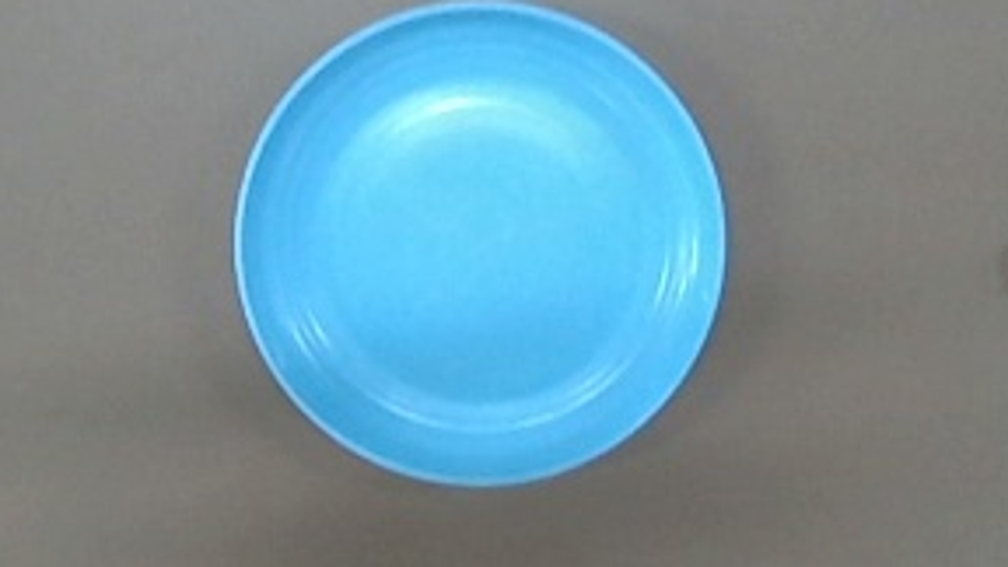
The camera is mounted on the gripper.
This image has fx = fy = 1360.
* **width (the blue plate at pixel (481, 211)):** 20 centimetres
